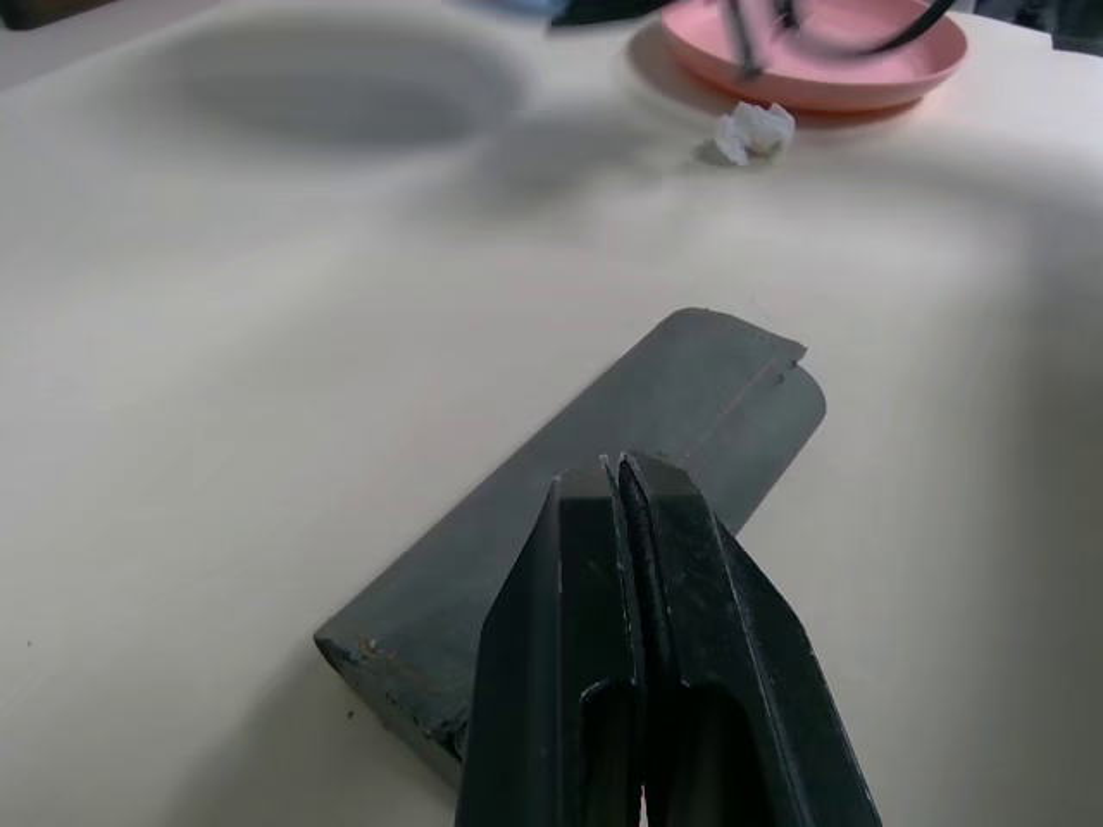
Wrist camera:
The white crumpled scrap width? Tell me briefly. A gripper closing on the white crumpled scrap needs an opening of about 2.4 cm.
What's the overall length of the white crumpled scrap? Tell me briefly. The estimate for the length of the white crumpled scrap is 4.1 cm.
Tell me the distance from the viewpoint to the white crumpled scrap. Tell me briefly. Seen from the camera, the white crumpled scrap lies at a depth of 34.4 cm.
